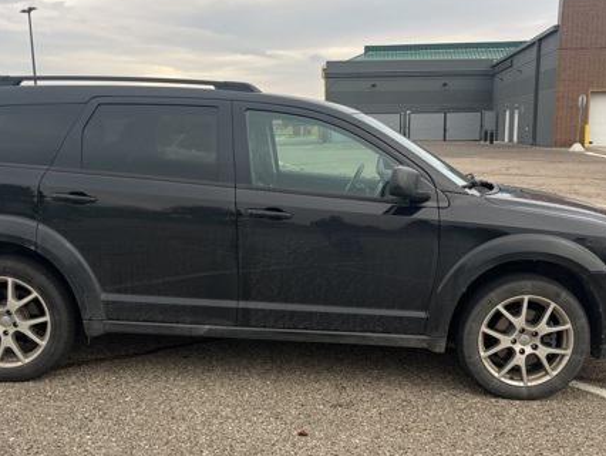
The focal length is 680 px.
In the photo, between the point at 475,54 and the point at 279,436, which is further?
the point at 475,54

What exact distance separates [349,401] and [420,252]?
95 centimetres

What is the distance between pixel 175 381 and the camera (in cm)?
421

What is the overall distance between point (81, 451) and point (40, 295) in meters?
1.18

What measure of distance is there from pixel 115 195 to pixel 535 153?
33.7 m

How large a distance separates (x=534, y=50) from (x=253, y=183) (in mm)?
45482

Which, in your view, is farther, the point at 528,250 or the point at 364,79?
the point at 364,79

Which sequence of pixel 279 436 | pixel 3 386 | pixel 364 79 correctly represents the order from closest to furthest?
pixel 279 436
pixel 3 386
pixel 364 79

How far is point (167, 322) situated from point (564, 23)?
131ft

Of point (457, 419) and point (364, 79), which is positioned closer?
point (457, 419)

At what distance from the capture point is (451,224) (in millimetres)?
3902

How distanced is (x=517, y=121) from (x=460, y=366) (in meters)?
49.1

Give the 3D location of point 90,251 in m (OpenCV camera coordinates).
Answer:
(-1.27, 0.14, 4.10)

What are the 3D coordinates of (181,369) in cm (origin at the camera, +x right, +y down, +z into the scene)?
(-79, 92, 441)

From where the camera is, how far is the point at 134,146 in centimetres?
416

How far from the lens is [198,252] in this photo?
4.04 m

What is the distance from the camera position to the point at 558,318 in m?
3.94

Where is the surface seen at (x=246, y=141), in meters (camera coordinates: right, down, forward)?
(-0.34, -0.51, 4.11)

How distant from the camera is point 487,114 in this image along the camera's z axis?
200 ft

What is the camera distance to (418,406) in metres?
3.85

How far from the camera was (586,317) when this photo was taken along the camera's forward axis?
396 cm

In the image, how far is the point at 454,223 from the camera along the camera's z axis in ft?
12.8

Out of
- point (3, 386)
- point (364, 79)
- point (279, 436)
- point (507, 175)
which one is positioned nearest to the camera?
point (279, 436)
